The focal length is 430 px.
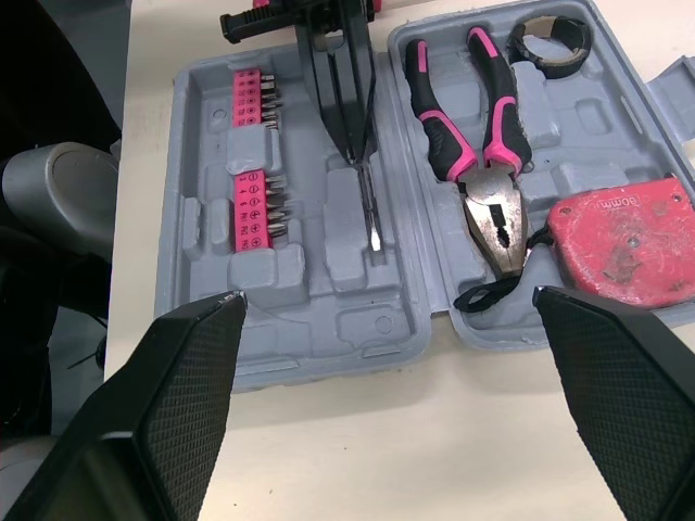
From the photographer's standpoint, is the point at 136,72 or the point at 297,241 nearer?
the point at 297,241

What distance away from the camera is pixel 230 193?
229 millimetres

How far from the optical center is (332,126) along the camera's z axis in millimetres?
210

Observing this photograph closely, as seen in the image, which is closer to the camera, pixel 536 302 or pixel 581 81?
pixel 536 302

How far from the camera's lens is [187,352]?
68 mm

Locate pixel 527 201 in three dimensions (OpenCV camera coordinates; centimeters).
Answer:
(8.3, -3.0, 20.1)

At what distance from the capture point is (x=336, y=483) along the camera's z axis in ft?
0.561

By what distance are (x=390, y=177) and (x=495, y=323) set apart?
0.271ft

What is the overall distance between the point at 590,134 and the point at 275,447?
210 millimetres

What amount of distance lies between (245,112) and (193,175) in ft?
0.150

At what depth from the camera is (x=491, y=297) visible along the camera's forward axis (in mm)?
181

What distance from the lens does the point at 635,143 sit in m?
0.205

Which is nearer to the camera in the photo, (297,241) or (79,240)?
(297,241)

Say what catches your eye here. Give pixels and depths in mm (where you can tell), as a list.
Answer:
- tool case (326, 321): 192 mm
- red tape measure (619, 242): 177 mm
- black ring (552, 39)
- pliers (501, 135): 208 mm

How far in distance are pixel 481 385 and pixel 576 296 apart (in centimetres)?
10.2

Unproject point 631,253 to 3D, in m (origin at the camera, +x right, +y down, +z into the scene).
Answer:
(0.116, -0.005, 0.174)

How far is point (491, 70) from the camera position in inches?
9.04

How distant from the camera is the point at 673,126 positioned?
20.4cm
